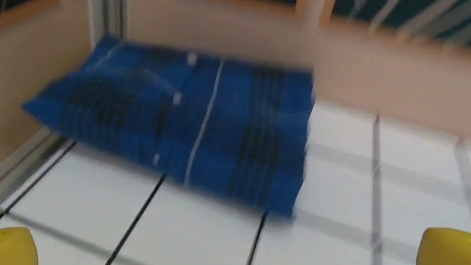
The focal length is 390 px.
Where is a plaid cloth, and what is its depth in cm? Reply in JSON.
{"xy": [218, 124], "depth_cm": 35.3}
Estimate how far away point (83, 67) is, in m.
0.42
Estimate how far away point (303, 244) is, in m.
0.33
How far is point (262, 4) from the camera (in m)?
0.47
